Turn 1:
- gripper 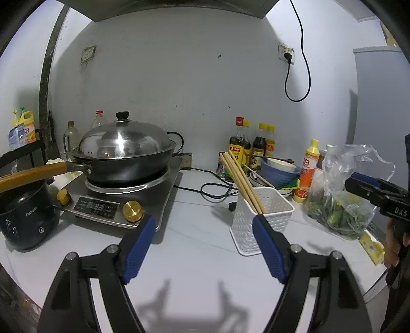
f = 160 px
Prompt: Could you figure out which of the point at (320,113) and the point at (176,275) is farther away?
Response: The point at (320,113)

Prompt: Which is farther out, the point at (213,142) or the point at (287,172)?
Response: The point at (213,142)

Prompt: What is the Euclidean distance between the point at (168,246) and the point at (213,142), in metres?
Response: 0.507 metres

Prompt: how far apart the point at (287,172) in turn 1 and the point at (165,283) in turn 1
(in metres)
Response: 0.478 metres

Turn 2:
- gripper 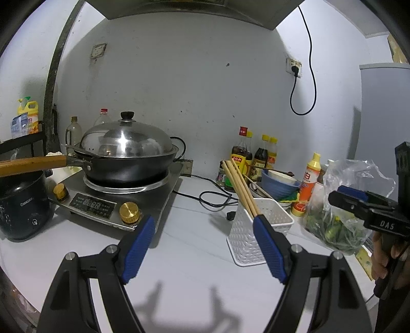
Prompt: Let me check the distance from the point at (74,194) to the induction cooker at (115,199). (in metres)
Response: 0.127 metres

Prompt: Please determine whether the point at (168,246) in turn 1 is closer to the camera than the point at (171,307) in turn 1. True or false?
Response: False

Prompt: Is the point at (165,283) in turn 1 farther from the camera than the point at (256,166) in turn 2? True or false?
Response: False

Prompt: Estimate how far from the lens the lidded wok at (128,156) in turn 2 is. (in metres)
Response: 0.325 metres

